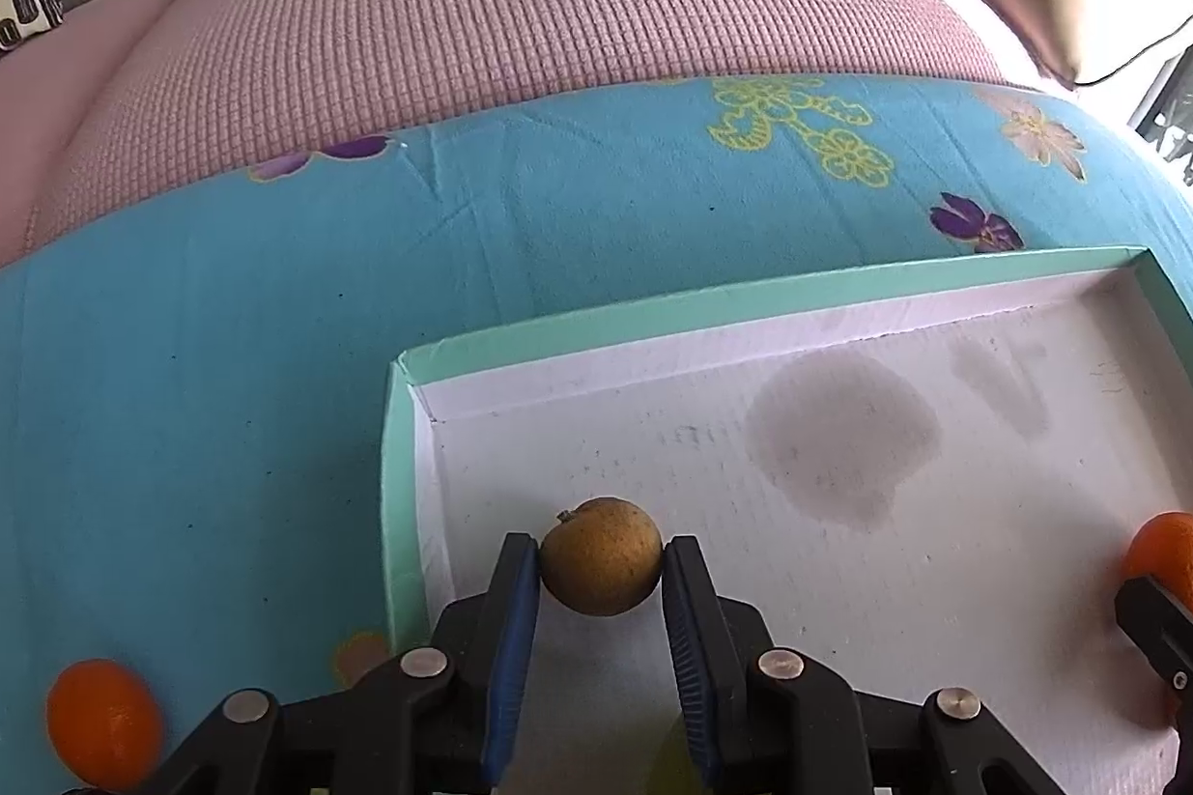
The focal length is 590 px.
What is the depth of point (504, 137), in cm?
20.4
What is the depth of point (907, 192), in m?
0.202
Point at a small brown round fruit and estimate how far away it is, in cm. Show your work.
Location: (602, 557)
Edge pixels: (600, 497), (600, 615)
Apparent size = 615 - 497 = 118 px
Actual size ≈ 2.4 cm
Depth = focal length * actual size / apparent size = 590 * 2.4 / 118 = 12.0 cm
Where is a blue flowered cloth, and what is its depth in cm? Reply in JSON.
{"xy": [125, 448], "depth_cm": 14.2}
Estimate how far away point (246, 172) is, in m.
0.197
